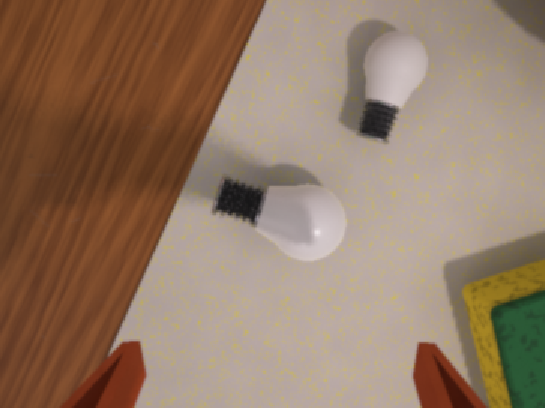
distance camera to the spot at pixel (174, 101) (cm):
18
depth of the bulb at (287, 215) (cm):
16
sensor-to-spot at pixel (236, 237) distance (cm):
18
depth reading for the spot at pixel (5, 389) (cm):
20
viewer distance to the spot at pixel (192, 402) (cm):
20
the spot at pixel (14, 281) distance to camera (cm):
19
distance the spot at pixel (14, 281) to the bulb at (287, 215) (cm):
12
